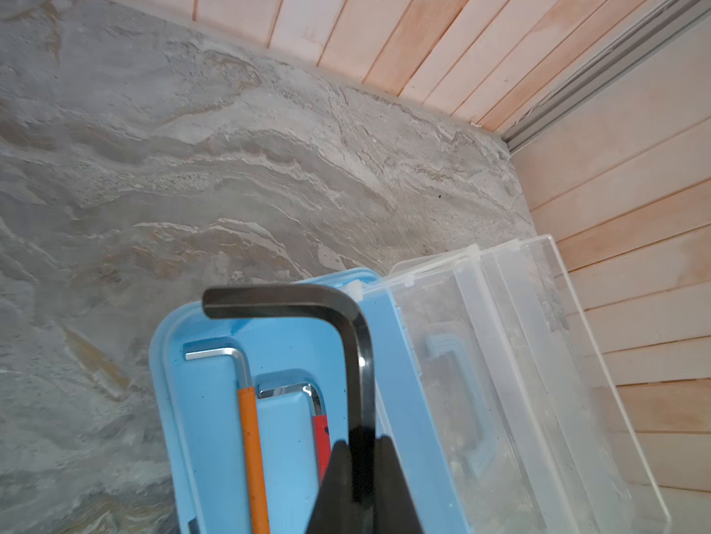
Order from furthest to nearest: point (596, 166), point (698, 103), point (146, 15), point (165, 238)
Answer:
point (596, 166)
point (698, 103)
point (146, 15)
point (165, 238)

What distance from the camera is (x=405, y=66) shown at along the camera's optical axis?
45.6 cm

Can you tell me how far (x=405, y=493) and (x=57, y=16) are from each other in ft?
1.23

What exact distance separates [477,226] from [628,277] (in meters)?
0.27

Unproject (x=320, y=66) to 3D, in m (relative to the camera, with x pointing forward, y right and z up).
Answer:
(0.425, -0.045, 0.242)

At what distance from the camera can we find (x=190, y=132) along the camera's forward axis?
282 millimetres

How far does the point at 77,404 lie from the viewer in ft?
0.63

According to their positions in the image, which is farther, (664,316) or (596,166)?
(596,166)

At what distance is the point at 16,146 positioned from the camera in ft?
0.71

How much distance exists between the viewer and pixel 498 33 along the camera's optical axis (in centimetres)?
44.2

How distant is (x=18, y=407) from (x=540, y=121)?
737 millimetres

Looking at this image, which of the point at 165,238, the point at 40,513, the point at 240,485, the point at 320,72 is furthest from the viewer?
the point at 320,72

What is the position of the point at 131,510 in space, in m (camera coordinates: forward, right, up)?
(0.188, -0.129, -0.131)

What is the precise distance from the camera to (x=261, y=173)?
0.999 feet

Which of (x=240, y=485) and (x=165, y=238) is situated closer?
(x=240, y=485)

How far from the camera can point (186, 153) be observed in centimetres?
27.3

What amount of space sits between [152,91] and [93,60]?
0.04m

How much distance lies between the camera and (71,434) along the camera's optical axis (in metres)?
0.19

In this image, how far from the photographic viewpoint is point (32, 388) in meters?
0.18

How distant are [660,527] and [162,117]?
496mm

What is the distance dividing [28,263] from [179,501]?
16.4cm

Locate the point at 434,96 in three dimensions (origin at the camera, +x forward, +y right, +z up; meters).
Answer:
(0.518, 0.126, 0.252)
